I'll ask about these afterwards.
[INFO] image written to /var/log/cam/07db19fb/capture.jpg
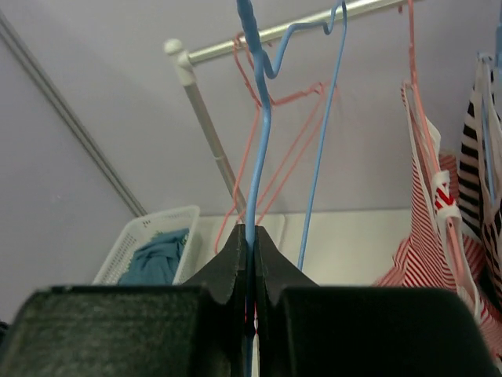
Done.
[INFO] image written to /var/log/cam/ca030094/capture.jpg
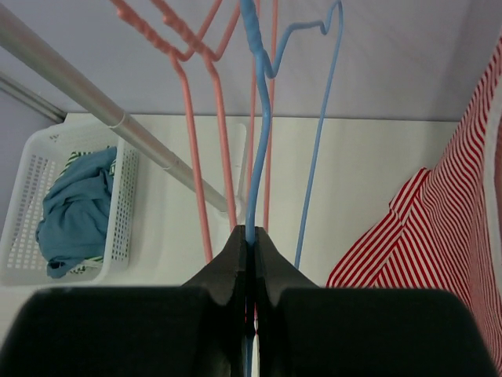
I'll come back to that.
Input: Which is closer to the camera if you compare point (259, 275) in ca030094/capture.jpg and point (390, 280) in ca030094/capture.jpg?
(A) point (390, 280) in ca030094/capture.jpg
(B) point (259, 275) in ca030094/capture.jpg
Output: B
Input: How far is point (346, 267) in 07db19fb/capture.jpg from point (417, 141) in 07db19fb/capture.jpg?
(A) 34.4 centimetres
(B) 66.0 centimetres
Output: A
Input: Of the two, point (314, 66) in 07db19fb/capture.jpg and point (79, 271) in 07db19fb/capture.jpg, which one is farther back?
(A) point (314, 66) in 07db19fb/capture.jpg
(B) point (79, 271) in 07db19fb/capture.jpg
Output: B
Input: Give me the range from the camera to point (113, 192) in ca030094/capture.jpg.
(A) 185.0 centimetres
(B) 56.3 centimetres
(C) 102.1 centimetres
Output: B
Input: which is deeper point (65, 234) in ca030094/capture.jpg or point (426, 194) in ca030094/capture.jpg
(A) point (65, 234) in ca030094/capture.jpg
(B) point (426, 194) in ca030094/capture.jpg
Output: A
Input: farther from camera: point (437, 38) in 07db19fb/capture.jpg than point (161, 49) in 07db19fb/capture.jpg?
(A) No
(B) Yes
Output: A
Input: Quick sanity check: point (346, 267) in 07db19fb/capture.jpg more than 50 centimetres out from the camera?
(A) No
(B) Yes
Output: B
